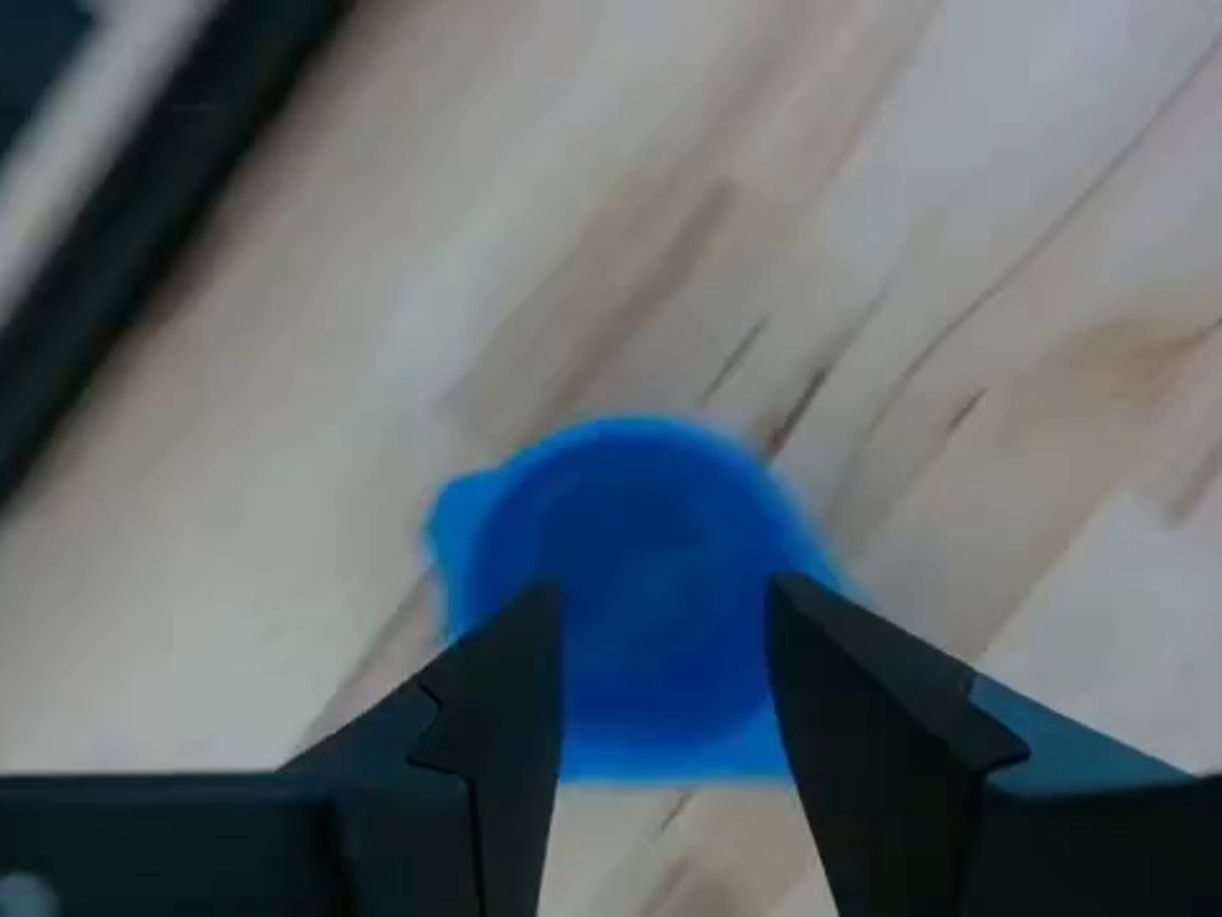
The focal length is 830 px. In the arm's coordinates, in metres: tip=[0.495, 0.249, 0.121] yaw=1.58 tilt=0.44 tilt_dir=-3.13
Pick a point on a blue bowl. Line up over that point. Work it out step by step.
Blue bowl: at (627, 587)
Spot straight below the gripper: (636, 588)
Offset right in the image ~ -0.002 m
Offset up in the image ~ 0.000 m
Image right, in the arm's axes = (cos(yaw), sin(yaw)) = (cos(1.58), sin(1.58)) = (-0.009, 1.000)
Image up, in the arm's axes = (-sin(yaw), cos(yaw)) = (-1.000, -0.009)
Move = offset right * image right + offset up * image up = -0.002 * (-0.009, 1.000) + 0.000 * (-1.000, -0.009) = (0.000, -0.002) m
Goal = tip + move = (0.495, 0.249) + (0.000, -0.002) = (0.495, 0.247) m
Distance to move = sqrt(0.000**2 + (-0.002)**2) = 0.002 m
Lined up already (within 0.02 m)? 0.002 < 0.02, so yes
